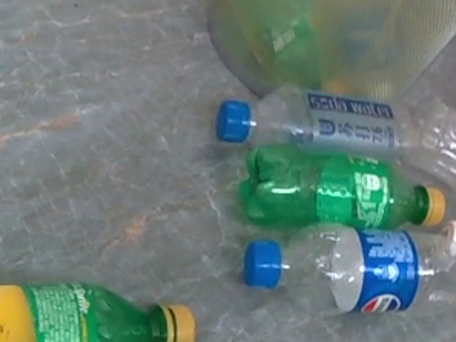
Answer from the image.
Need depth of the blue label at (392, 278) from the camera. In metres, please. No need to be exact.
About 0.40 m.

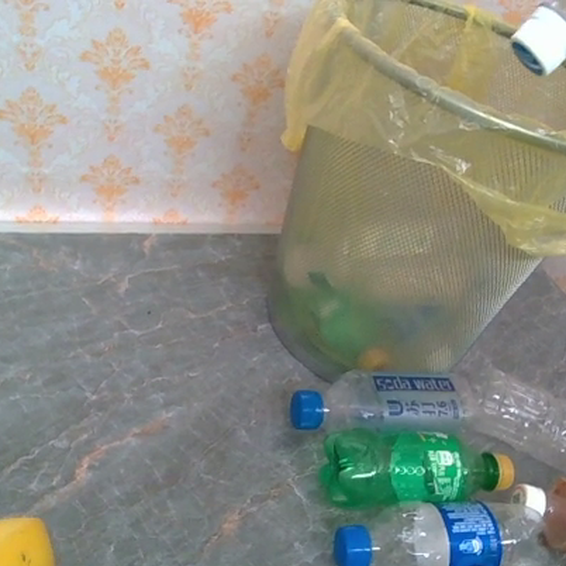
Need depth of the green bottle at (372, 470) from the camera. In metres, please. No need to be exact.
About 0.41 m.

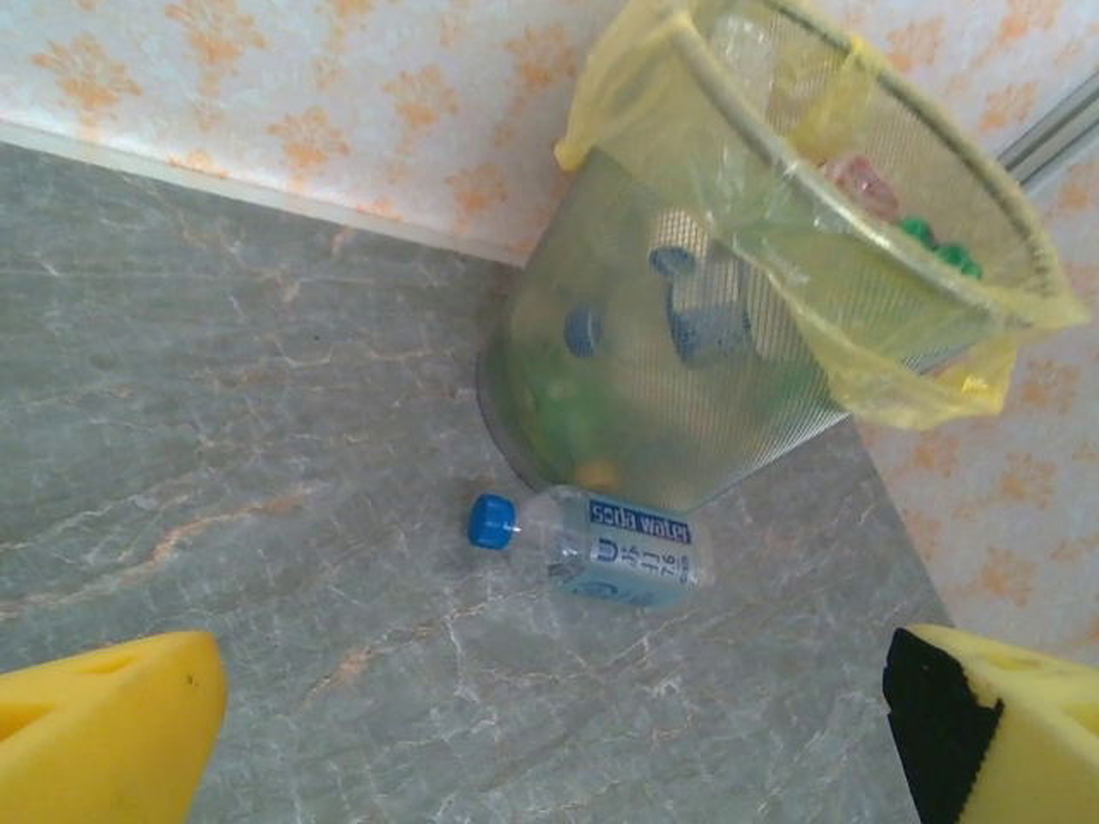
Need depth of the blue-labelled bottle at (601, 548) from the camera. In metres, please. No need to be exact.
About 0.40 m.

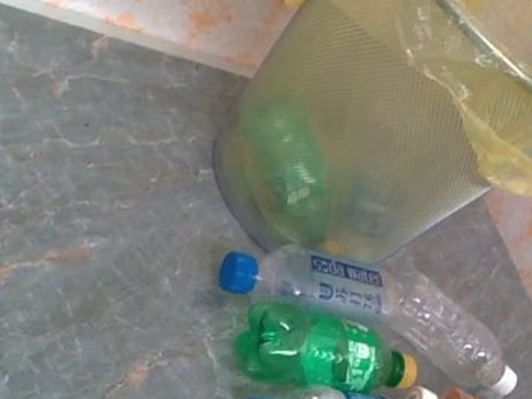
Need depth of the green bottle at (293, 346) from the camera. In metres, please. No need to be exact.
About 0.44 m.

